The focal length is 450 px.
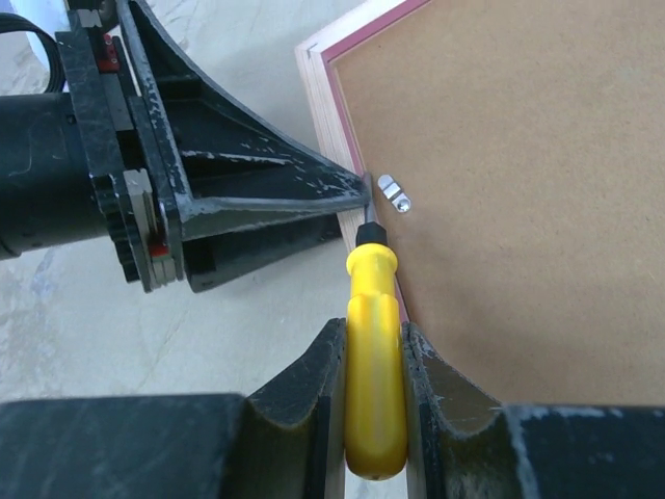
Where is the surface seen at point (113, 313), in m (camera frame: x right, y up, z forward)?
(-0.142, -0.042, 0.310)

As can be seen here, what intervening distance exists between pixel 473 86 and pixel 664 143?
3.53 inches

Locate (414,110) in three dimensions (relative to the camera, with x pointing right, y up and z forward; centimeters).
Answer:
(4.2, 7.2, 23.0)

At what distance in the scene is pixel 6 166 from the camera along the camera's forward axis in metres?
0.160

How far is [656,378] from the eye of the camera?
0.148m

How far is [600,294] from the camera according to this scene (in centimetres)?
16.5

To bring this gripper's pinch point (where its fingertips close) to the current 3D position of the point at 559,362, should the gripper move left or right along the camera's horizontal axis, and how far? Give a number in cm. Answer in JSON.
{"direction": "right", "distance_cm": 7.3}

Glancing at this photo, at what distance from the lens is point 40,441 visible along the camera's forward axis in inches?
1.37

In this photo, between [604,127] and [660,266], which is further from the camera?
[604,127]

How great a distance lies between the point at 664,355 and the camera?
0.149m

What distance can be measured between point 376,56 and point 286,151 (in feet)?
0.321

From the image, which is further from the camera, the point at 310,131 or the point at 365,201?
the point at 310,131

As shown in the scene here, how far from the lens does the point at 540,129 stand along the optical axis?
0.194m

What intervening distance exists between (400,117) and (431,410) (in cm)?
18.6

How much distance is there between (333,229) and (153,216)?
0.091 m

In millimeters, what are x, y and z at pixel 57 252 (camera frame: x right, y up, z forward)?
(-204, -2, 361)

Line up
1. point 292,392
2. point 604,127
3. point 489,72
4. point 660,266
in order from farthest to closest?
point 489,72, point 604,127, point 660,266, point 292,392

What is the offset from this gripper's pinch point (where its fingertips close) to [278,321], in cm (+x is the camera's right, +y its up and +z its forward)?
(-4.2, -1.0, 9.4)

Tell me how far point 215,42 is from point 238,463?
0.342 m

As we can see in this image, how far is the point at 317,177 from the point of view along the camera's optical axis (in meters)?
0.196

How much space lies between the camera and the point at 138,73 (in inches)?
6.71

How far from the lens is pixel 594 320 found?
0.537 feet

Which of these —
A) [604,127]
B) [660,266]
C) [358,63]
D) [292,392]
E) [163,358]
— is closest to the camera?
[292,392]

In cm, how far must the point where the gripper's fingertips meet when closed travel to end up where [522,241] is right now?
8.3

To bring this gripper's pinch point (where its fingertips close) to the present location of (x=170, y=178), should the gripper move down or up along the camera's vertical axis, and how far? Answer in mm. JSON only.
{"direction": "up", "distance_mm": 52}

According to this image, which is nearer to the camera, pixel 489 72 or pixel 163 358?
pixel 489 72

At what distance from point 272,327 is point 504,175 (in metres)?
0.139
